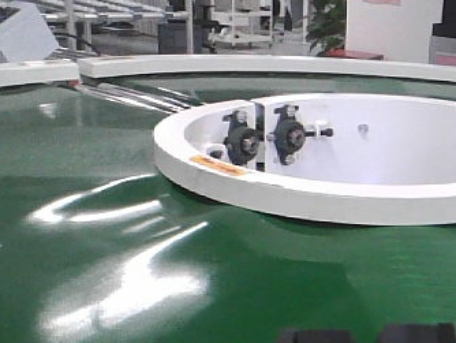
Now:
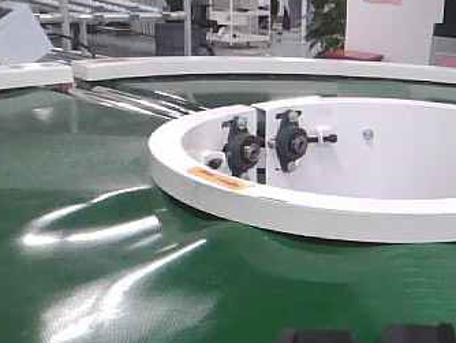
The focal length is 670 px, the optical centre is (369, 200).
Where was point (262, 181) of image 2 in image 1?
[261, 170]
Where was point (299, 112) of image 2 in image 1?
[297, 107]
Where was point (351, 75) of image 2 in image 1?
[348, 73]
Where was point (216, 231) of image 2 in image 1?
[216, 215]
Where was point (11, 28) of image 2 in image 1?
[19, 27]
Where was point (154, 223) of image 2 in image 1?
[158, 207]
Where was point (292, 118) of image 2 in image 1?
[290, 112]
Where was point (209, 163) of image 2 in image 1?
[210, 154]
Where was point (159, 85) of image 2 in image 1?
[162, 82]
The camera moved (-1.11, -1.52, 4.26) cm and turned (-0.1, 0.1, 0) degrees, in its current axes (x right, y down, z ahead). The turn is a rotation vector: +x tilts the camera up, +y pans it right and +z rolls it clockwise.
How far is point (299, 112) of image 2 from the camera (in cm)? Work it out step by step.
In image 1: (297, 107)
Lens distortion: small
Corrected for the turn = (297, 107) rotated by (0.1, -0.1, 0) degrees = (296, 106)
Parallax in y = 106 - 112 = -6 px, too small to triangulate
Depth ~ 111.6 cm
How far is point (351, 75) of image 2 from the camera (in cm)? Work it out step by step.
In image 1: (348, 73)
Lens distortion: small
Corrected for the turn = (348, 73) rotated by (0.1, -0.1, 0) degrees = (347, 72)
Parallax in x = 347 - 351 = -4 px, too small to triangulate
Depth ~ 165.4 cm
